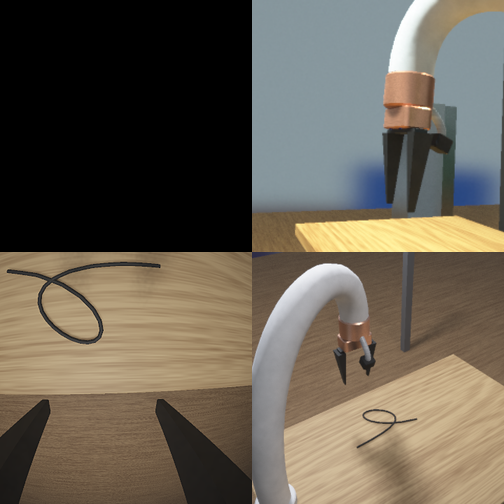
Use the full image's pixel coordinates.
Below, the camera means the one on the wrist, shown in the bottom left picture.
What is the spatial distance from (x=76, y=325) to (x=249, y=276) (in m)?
0.296

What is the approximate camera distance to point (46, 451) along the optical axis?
1.366m

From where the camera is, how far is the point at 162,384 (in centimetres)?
24.5

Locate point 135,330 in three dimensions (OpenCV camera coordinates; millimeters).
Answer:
(13, -60, 205)

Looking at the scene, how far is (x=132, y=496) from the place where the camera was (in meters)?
1.969

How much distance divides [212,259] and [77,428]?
1358 millimetres

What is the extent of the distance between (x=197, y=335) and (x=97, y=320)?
0.467 ft

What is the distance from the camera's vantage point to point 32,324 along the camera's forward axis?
7.09 inches

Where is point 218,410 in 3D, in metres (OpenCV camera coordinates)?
(0.909, 0.310, 1.418)

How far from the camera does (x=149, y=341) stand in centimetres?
21.4

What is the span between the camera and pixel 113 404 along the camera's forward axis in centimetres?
121.3

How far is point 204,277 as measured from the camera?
0.604 feet

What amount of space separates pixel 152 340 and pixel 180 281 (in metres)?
0.091

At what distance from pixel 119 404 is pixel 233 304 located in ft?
3.572

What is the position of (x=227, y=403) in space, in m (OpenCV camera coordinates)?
(1.013, 0.238, 1.400)

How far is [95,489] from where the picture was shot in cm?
175.5

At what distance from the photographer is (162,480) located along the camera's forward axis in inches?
72.44

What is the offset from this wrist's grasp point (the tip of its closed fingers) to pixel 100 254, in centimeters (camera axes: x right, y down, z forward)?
(-1.0, -16.6, 5.8)

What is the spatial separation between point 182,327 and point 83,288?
14.0 centimetres
